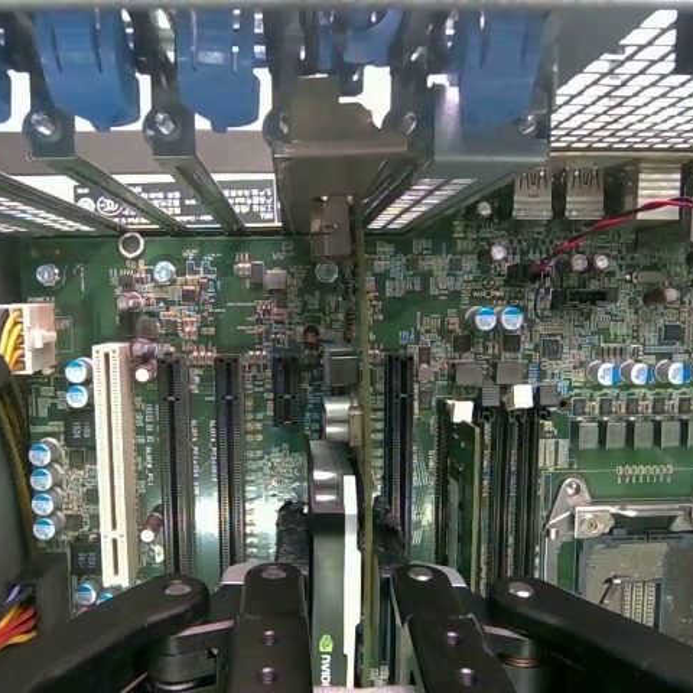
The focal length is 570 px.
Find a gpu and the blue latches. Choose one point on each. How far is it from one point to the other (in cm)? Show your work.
Gpu: at (338, 549), depth ≈ 12.9 cm
Blue latches: at (215, 65), depth ≈ 8.2 cm
Offset in the image plane ≈ 8.9 cm
Depth offset = 12.9 − 8.2 = 4.7 cm
Distance = √(offset in the image plane² + depth offset²) = √(8.9² + 4.7²) = 10.1 cm
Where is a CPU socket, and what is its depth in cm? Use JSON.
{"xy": [634, 542], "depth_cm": 21.6}
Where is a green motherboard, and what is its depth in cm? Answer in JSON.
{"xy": [253, 289], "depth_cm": 20.6}
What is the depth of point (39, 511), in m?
0.20
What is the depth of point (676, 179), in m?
0.18
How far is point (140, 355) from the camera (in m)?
0.20
